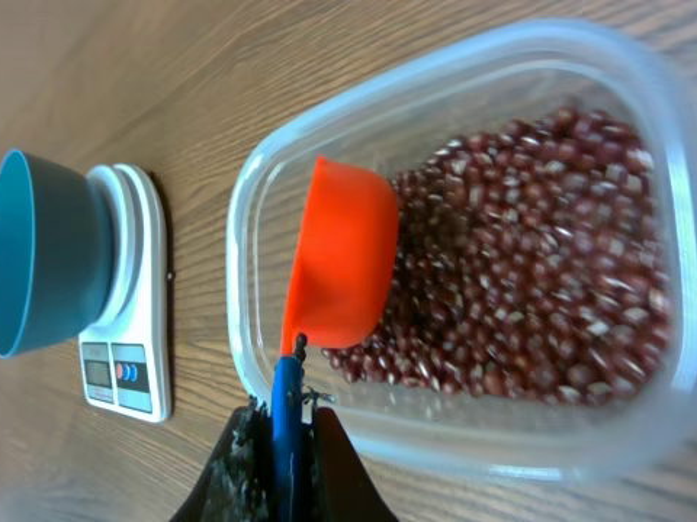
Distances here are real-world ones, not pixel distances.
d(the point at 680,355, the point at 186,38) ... 40.4 cm.
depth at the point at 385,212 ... 15.6 cm.
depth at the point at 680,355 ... 10.0 cm.
